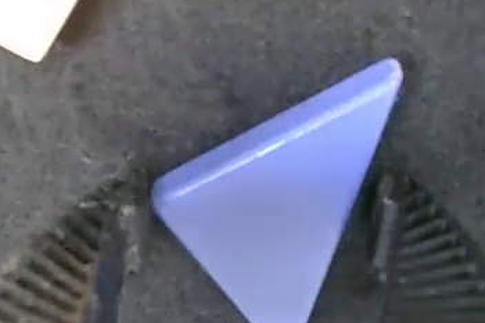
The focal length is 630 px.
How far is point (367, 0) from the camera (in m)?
0.10
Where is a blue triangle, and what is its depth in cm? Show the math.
Pixel: (258, 207)
Edge pixels: (200, 155), (348, 214)
Span in the image = sqrt((348 - 200)^2 + (214 - 155)^2) = 159 px
True span ≈ 2.8 cm
Depth = focal length * true span / span in the image = 630 * 2.8 / 159 = 11.1 cm
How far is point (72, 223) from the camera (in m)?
0.11
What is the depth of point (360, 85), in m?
0.10
